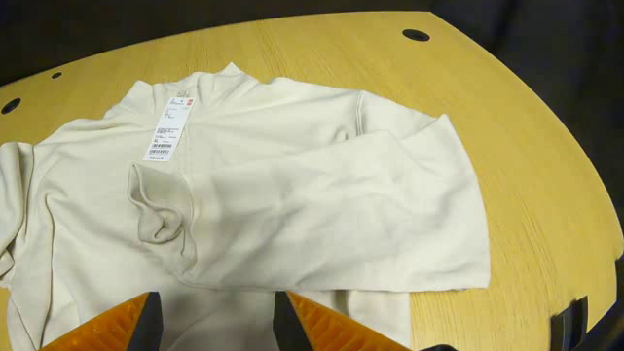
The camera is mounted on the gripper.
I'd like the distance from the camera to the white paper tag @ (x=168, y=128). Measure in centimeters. The depth is 36.7 cm.
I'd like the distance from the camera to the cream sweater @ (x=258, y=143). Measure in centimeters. The depth is 35.4 cm.
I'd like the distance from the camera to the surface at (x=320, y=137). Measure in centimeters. The depth is 36.3 cm.
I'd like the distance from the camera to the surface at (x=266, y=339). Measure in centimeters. The depth is 21.2 cm.
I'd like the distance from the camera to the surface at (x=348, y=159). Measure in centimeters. The depth is 32.3 cm.
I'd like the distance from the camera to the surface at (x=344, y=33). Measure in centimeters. The depth is 56.1 cm.
